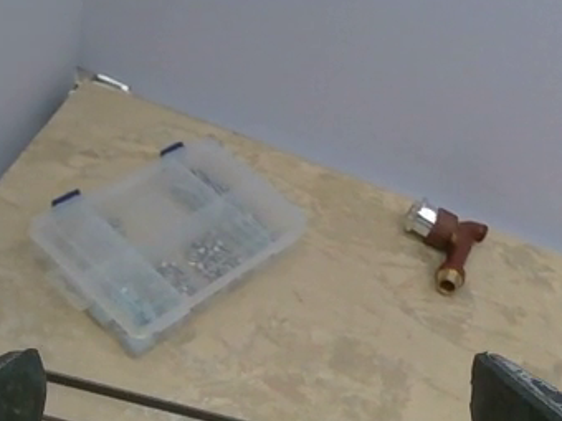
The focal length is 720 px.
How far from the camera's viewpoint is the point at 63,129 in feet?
2.301

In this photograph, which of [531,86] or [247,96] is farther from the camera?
[247,96]

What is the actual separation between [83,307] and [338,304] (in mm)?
220

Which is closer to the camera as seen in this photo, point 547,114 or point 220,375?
point 220,375

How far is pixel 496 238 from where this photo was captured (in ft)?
2.500

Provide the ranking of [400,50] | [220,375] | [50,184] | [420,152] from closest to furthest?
[220,375]
[50,184]
[400,50]
[420,152]

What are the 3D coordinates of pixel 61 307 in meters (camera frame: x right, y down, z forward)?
(-0.171, 0.077, 0.555)

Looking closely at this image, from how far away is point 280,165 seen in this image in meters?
0.752

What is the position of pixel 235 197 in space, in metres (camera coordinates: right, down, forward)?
(-0.041, -0.011, 0.640)

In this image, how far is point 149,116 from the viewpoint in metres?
0.751

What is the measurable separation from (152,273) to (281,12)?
295mm

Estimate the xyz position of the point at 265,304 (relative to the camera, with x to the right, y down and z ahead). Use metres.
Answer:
(-0.014, 0.082, 0.613)

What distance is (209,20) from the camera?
71.6cm

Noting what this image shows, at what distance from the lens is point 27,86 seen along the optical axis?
2.210 feet

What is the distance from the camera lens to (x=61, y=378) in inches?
20.17

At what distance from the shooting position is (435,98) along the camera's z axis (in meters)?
0.708

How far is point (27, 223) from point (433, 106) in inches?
15.74

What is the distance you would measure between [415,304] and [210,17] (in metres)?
0.343

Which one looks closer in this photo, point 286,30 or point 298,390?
point 298,390

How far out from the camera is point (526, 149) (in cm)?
71.9

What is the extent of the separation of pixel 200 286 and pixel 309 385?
118 millimetres

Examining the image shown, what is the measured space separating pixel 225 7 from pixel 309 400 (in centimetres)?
38.5

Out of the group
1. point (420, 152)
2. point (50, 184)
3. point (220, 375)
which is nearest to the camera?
point (220, 375)
